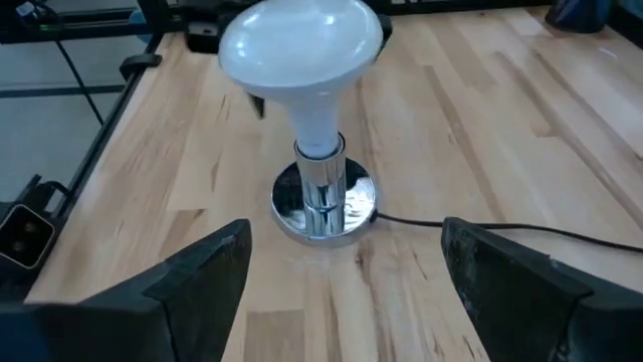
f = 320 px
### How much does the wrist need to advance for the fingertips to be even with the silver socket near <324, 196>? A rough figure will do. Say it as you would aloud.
fourteen centimetres

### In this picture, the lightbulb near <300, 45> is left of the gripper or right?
left

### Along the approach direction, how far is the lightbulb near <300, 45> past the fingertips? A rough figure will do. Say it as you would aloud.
eight centimetres

